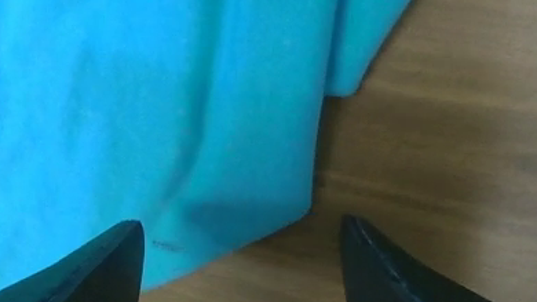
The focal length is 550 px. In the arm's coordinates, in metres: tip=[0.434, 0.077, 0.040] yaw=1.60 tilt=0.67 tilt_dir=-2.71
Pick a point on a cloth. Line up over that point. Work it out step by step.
Cloth: pixel (87, 26)
Going straight down, the gripper lands at: (249, 222)
Offset right in the picture: about -0.045 m
Offset up in the picture: about 0.055 m
Picture right, in the arm's axes = (cos(yaw), sin(yaw)) = (cos(1.60), sin(1.60)) = (-0.029, 1.000)
Picture up, in the arm's axes = (-sin(yaw), cos(yaw)) = (-1.000, -0.029)
Move = offset right * picture right + offset up * picture up = -0.045 * (-0.029, 1.000) + 0.055 * (-1.000, -0.029) = (-0.054, -0.047) m
Goal = tip + move = (0.434, 0.077) + (-0.054, -0.047) = (0.380, 0.030) m
Distance to move = sqrt((-0.054)^2 + (-0.047)^2) = 0.072 m
Already lined up (within 0.02 m)? 0.072 >= 0.02, so no
